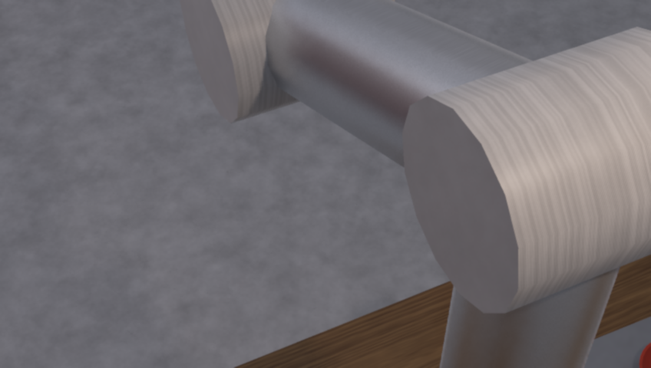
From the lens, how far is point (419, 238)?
214.0cm

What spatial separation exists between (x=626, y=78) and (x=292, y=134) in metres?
1.86

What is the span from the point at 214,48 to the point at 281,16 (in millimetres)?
60

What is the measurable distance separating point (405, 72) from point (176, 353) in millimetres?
1464

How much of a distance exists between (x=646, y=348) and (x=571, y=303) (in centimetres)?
64.8

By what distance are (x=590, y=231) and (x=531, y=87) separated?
6.9cm

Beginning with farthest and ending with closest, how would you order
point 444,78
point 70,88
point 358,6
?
point 70,88
point 358,6
point 444,78

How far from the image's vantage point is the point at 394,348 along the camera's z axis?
1.18 meters

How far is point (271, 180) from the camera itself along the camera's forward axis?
2.25 meters

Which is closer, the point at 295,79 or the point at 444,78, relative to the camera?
the point at 444,78

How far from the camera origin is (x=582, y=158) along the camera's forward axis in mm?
471

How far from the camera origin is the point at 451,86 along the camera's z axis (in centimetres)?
54.4

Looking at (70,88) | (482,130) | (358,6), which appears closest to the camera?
(482,130)

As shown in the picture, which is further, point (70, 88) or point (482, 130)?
point (70, 88)

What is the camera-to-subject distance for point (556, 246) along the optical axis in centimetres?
47.3

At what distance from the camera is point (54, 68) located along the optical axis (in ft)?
8.17

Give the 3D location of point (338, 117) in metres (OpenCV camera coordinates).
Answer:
(0.008, -0.039, 0.635)

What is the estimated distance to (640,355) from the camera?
1140 mm

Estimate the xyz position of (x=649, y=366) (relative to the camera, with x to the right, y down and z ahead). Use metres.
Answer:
(0.341, 0.192, 1.150)

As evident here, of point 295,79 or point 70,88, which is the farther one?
point 70,88

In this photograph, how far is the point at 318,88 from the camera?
2.100ft

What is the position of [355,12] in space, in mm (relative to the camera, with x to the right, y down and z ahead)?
(17, -99, 634)

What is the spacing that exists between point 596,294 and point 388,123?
0.456ft
